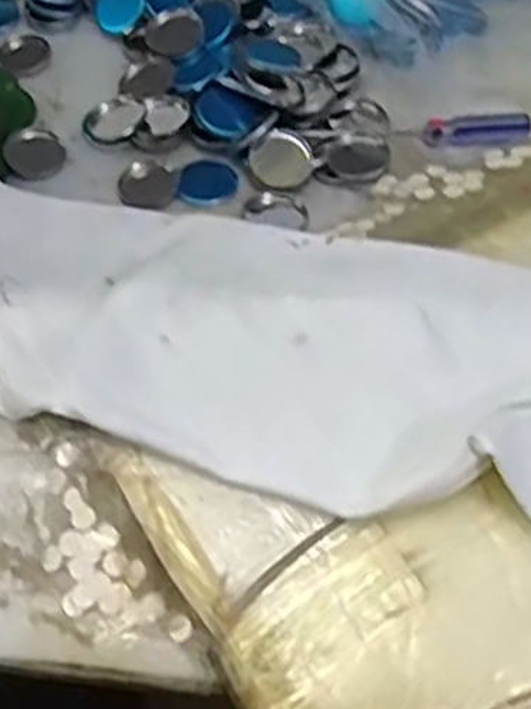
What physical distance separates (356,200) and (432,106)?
86mm

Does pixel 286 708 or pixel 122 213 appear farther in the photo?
pixel 122 213

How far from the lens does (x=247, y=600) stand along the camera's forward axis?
1.137ft

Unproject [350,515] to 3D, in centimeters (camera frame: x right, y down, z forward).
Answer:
(3.1, 5.9, 35.8)

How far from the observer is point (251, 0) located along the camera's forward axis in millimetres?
528

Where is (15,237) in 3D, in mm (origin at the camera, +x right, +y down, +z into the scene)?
(-119, -55, 434)

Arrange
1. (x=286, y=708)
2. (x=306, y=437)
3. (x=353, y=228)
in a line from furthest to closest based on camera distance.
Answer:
(x=353, y=228)
(x=306, y=437)
(x=286, y=708)

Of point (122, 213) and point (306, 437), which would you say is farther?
point (122, 213)

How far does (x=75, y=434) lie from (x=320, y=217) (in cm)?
16.1

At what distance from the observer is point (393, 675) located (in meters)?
0.336

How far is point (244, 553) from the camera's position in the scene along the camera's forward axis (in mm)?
353

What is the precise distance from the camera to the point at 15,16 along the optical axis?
0.531 metres

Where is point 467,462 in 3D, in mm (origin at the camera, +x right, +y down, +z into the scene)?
(71, 38, 348)

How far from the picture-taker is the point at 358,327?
39.5cm

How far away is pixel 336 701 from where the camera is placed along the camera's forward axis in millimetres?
333

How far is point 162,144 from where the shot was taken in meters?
0.477

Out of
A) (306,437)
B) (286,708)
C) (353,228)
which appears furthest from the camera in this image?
(353,228)

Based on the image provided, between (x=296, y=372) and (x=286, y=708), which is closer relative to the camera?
(x=286, y=708)

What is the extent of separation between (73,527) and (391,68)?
0.302m

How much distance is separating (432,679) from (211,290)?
174 mm

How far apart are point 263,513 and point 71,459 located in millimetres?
80

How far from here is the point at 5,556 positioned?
366 mm

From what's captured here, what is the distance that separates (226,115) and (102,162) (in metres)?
0.068
